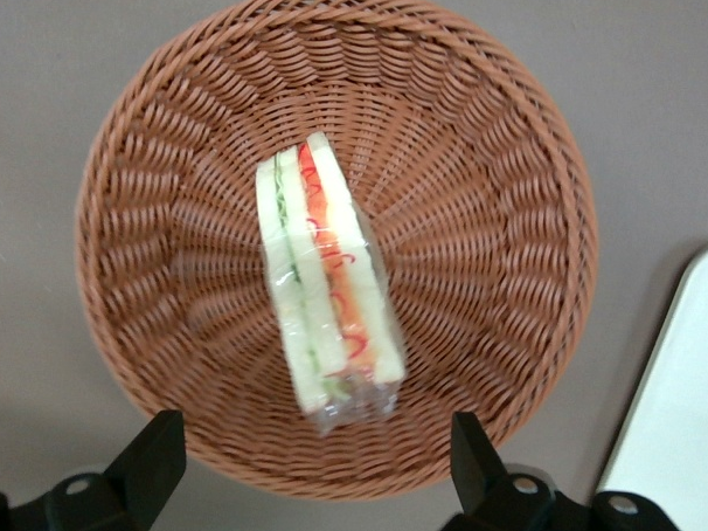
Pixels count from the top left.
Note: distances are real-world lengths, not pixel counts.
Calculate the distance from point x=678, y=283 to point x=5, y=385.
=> about 48.3cm
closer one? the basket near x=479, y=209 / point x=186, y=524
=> the basket near x=479, y=209
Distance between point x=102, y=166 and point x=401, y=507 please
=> about 31.0cm
